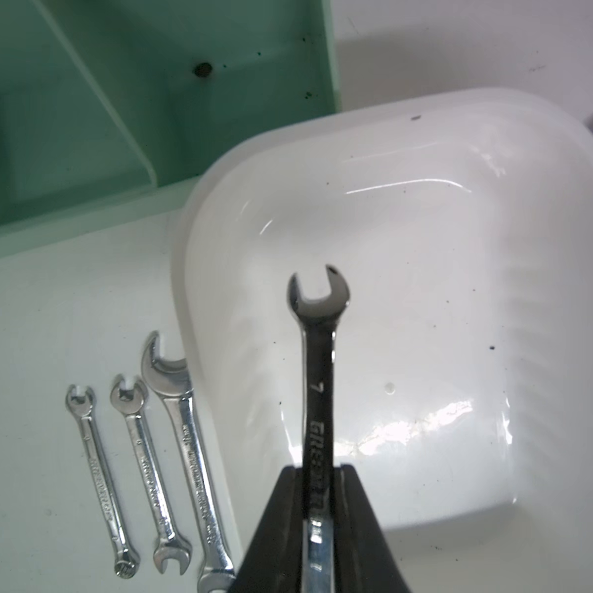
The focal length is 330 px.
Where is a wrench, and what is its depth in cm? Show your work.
Location: (173, 546)
Edges: (128, 389), (173, 558)
Size in pixels = √((173 - 128)² + (558 - 389)²) = 175 px
True size ≈ 10.7 cm
Depth = focal length × true size / size in pixels = 330 × 10.7 / 175 = 20.2 cm
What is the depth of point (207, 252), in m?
0.13
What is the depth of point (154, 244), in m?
0.18
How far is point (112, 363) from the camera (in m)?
0.20
